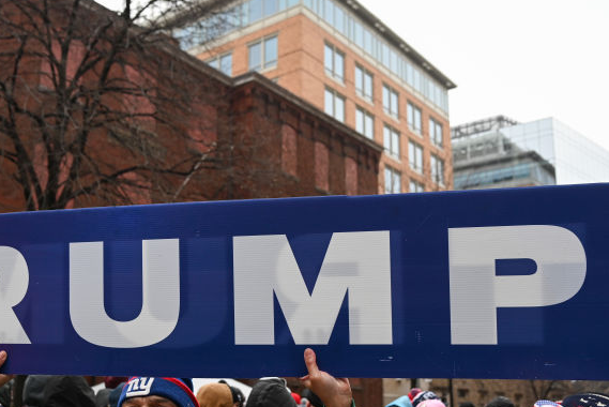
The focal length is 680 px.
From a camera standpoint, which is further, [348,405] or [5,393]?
[5,393]

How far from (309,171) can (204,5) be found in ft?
56.3

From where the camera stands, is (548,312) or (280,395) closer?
(548,312)

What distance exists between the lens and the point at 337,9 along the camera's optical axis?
45.2 meters

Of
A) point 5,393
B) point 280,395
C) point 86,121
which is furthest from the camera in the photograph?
point 86,121

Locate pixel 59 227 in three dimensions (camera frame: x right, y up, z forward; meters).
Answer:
(-1.01, -0.10, 2.74)

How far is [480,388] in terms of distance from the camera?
40.0m

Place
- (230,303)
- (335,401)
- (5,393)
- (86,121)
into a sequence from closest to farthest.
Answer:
(335,401) → (230,303) → (5,393) → (86,121)

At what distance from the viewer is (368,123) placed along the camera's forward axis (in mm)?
46503

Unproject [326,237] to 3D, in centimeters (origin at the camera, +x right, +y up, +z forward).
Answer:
(8, -13, 250)

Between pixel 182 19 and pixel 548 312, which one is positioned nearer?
pixel 548 312

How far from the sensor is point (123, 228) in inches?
105

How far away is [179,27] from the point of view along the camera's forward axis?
1540 centimetres

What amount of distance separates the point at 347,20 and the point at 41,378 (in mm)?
43630

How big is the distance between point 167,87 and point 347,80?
3005 centimetres

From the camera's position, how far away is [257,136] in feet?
57.9

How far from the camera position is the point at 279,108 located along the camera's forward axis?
30583mm

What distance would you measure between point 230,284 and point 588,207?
4.19ft

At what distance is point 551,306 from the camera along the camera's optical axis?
2.33 m

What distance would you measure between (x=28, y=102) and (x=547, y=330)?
636 inches

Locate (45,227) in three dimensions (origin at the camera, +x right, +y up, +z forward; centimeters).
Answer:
(-108, -10, 275)

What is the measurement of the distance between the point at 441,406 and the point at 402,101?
47.3m

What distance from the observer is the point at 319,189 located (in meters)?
30.3
